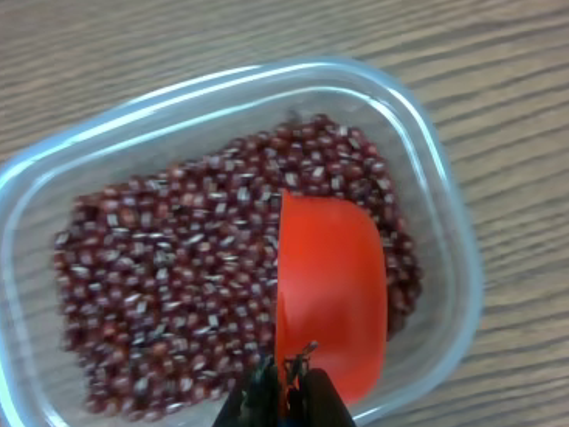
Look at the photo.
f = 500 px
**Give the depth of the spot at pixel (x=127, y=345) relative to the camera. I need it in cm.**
18.9 cm or so.

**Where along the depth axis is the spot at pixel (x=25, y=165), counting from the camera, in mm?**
About 161 mm from the camera.

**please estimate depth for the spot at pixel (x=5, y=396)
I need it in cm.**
That's 15.7 cm.

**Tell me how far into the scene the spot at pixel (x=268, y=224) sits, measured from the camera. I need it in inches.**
The camera is 7.7 in from the spot at pixel (x=268, y=224).

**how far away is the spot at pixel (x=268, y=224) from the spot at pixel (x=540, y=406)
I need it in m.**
I get 0.144 m.

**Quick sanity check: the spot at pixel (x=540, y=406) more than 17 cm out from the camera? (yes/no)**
Yes.

